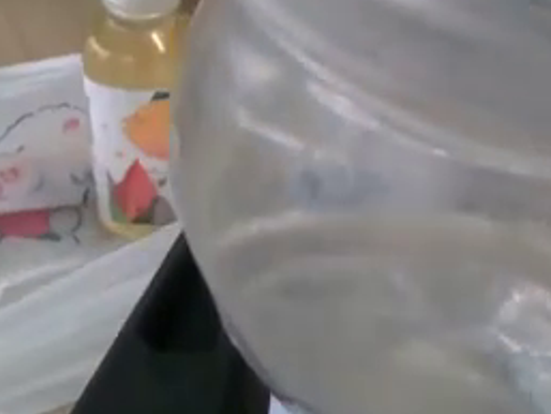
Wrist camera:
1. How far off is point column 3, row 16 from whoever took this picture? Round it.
0.67 meters from the camera.
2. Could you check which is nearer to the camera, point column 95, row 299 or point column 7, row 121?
Closer: point column 95, row 299
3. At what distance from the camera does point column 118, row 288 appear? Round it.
0.38 meters or so.
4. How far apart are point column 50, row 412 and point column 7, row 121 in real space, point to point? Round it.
I get 0.17 meters.
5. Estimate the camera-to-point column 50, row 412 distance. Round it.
0.41 meters or so.
